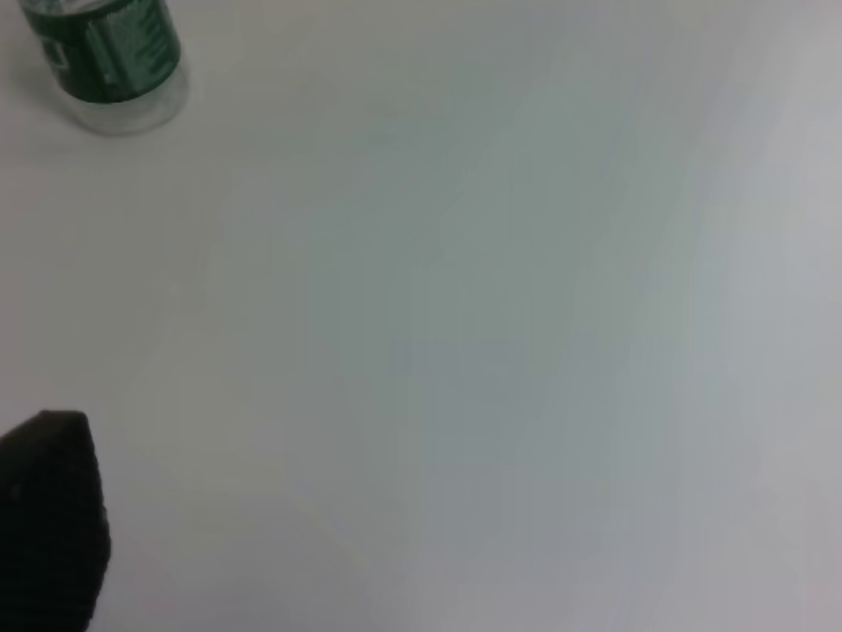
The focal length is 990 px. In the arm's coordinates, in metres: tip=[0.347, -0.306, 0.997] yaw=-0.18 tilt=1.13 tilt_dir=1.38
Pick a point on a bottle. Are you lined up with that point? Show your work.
Bottle: pixel (95, 17)
Going straight down, the gripper lands: below the picture
Error right in the picture ≈ -0.146 m
Error up in the picture ≈ 0.265 m
Picture right, in the arm's axes = (cos(yaw), sin(yaw)) = (cos(-0.18), sin(-0.18)) = (0.984, -0.179)
Picture up, in the arm's axes = (-sin(yaw), cos(yaw)) = (0.179, 0.984)
Move = error right × picture right + error up × picture up = -0.146 × (0.984, -0.179) + 0.265 × (0.179, 0.984) = (-0.096, 0.287) m
Goal = tip + move = (0.347, -0.306) + (-0.096, 0.287) = (0.251, -0.019) m
Length of the move = √((-0.096)² + 0.287²) = 0.303 m
Lined up (within 0.02 m)? 0.303 ≥ 0.02, so no
